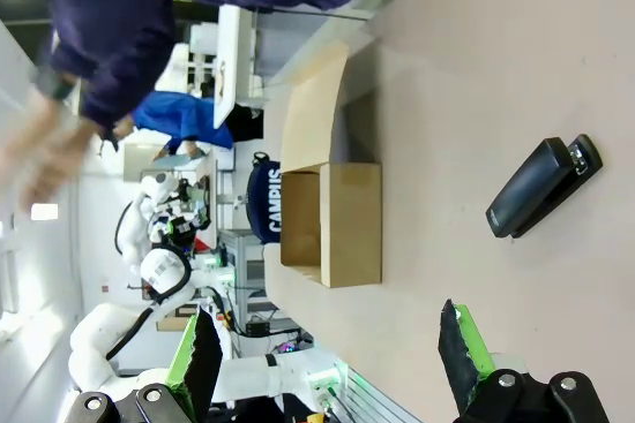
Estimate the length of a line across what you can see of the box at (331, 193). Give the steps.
Actual size: about 37.1 cm
Edge pixels: (331, 45), (331, 287)
Apparent size = 287 - 45 = 242 px
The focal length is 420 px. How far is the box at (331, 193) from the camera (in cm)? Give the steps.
Distance = focal length * actual size / apparent size = 420 * 37.1 / 242 = 64.4 cm
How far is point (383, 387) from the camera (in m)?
0.611
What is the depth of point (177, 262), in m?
1.150
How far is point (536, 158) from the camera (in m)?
0.299
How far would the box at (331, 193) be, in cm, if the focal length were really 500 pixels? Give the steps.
Distance = focal length * actual size / apparent size = 500 * 37.1 / 242 = 76.7 cm
